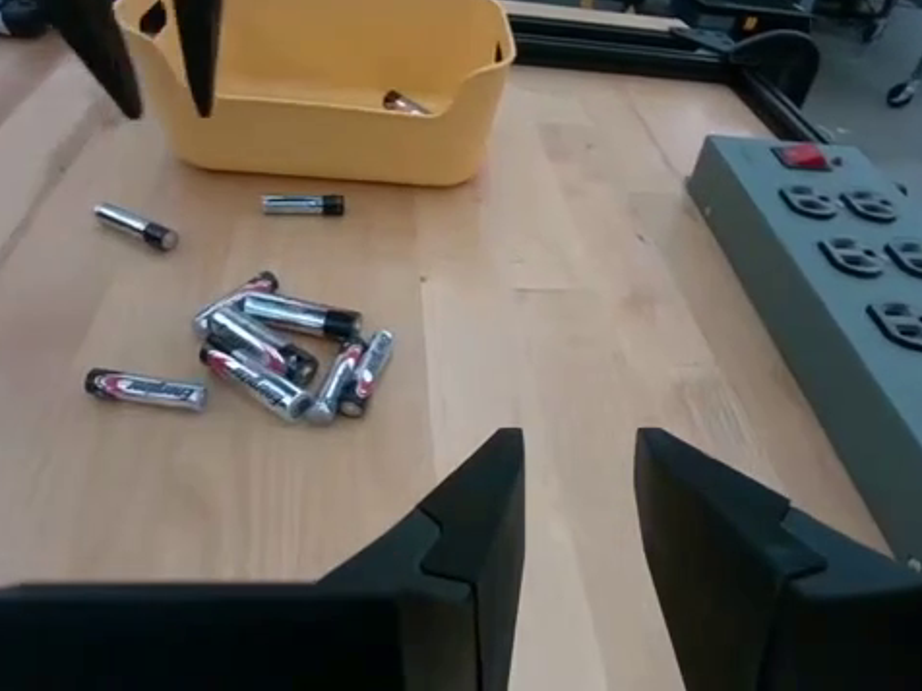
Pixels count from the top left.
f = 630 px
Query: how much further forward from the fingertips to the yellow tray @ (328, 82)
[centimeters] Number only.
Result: 36.6
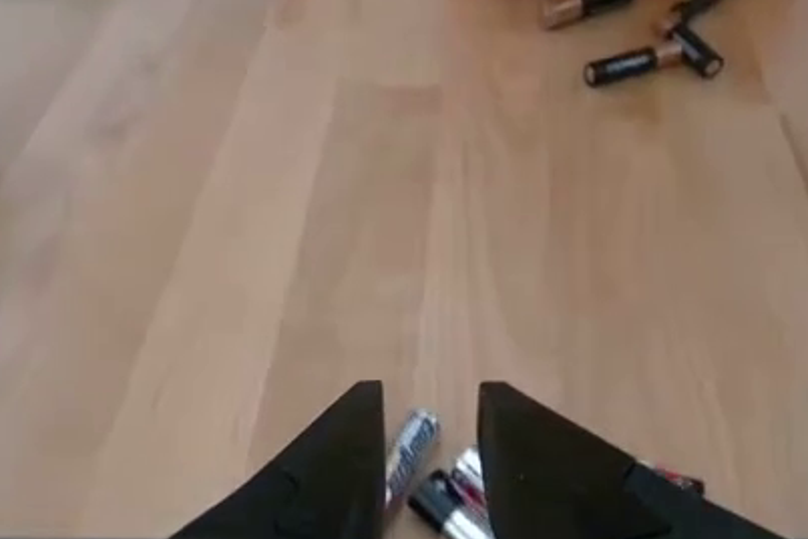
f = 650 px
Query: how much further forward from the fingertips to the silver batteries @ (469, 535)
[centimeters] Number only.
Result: 4.0
